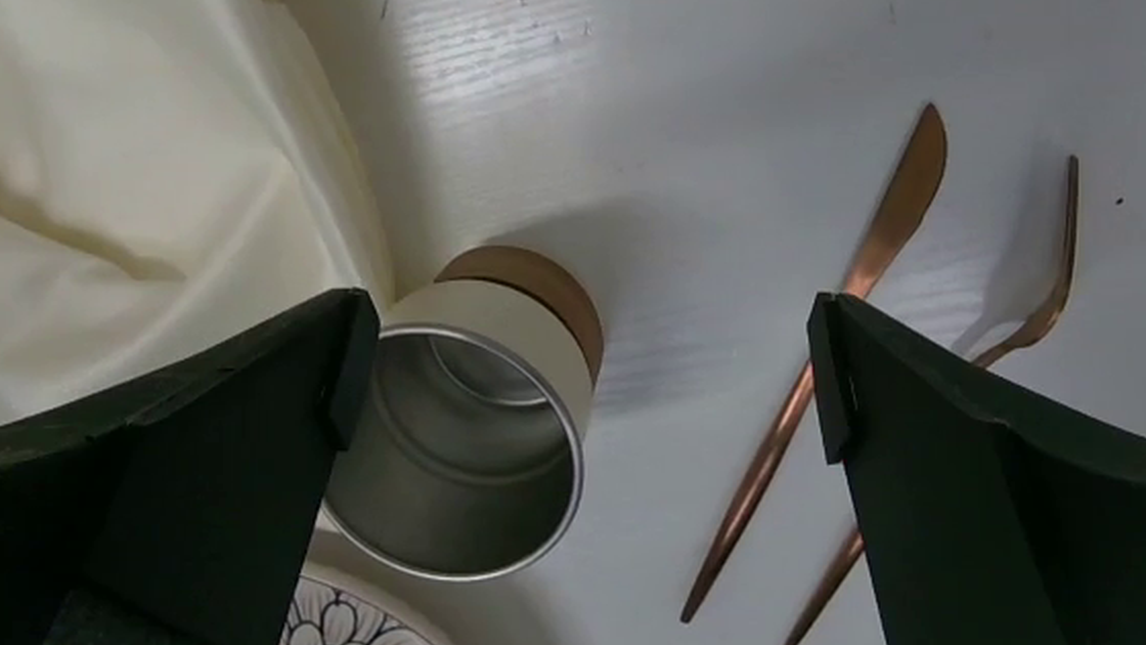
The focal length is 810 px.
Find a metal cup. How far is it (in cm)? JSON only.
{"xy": [459, 480], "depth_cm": 25.5}
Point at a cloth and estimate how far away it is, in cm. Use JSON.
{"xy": [158, 191], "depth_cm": 27.9}
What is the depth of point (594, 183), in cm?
26.6
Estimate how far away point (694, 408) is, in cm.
28.6
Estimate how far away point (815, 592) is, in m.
0.303
